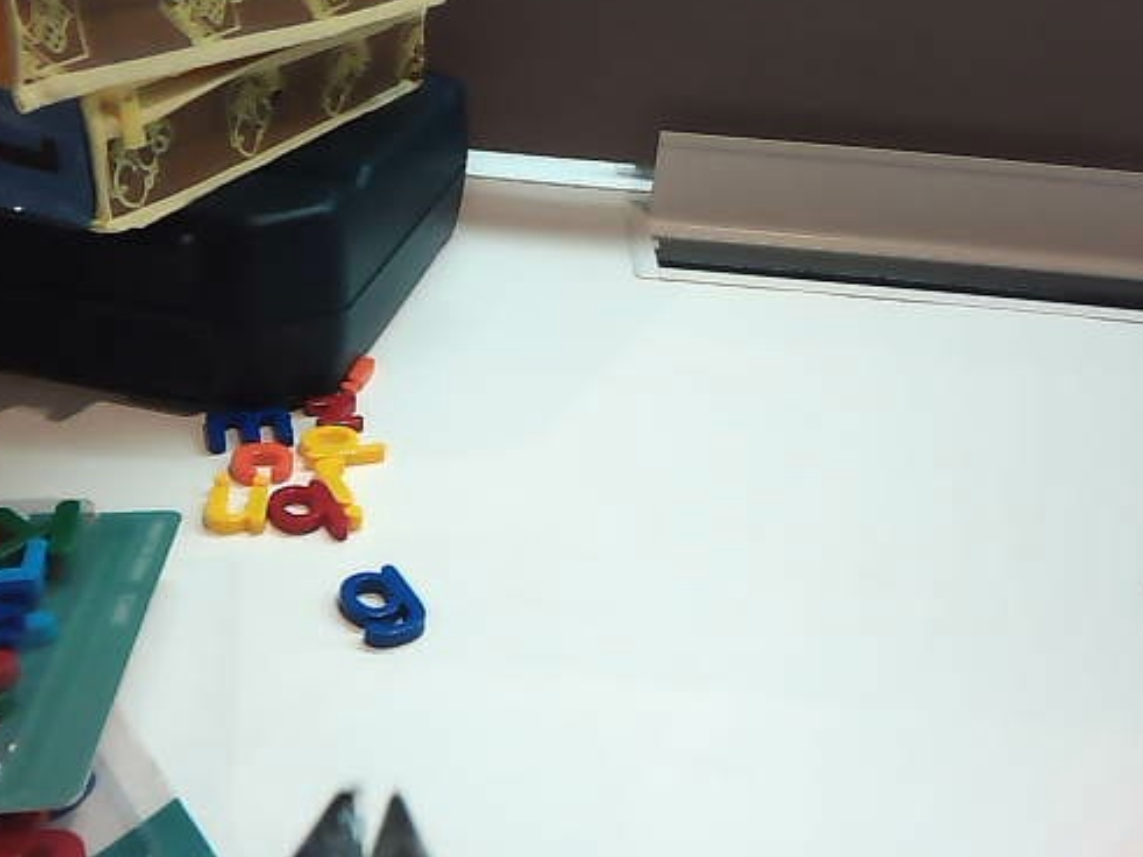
Guess how far the single blue letter at (382, 604) is from the lens.
=> approximately 34.4cm
